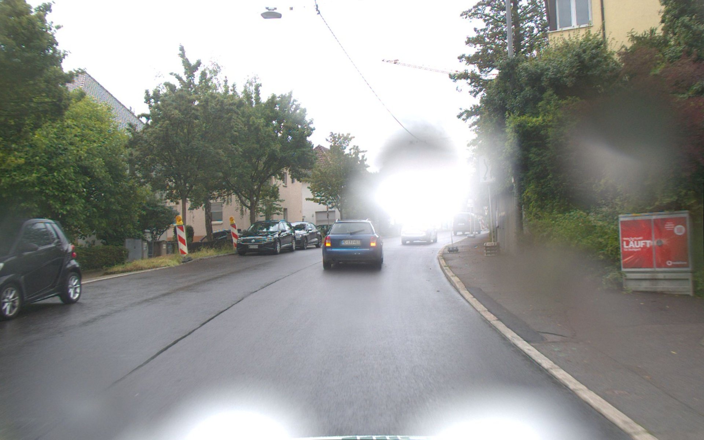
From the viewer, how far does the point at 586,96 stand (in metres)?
13.9

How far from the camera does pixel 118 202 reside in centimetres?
2377

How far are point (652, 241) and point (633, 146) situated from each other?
1.89 metres

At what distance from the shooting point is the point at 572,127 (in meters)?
14.0

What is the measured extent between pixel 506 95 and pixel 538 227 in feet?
13.5

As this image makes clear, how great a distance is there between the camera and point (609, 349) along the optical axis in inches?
259

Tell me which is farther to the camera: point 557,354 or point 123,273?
point 123,273

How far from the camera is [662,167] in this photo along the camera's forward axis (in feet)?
34.2

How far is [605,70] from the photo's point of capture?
14.8 m

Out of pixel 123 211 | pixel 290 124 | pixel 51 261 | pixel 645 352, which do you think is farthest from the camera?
pixel 290 124

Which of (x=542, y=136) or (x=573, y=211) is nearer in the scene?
(x=573, y=211)

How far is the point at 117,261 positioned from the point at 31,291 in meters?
16.5

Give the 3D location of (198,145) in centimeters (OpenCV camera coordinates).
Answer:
(-623, -263, 2318)

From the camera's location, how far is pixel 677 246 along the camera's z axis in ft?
33.4

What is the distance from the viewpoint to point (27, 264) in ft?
31.5

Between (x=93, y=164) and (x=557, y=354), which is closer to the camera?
(x=557, y=354)

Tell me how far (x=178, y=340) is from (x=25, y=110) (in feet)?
23.8

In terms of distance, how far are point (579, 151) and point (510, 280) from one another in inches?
160

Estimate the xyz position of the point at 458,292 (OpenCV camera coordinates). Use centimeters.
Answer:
(202, 144, 1181)

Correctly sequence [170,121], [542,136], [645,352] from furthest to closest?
[170,121]
[542,136]
[645,352]

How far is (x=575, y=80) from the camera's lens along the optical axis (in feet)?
49.5

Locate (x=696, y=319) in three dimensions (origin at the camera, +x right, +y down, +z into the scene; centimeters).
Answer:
(460, 134, 804)

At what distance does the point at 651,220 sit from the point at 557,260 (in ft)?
6.74
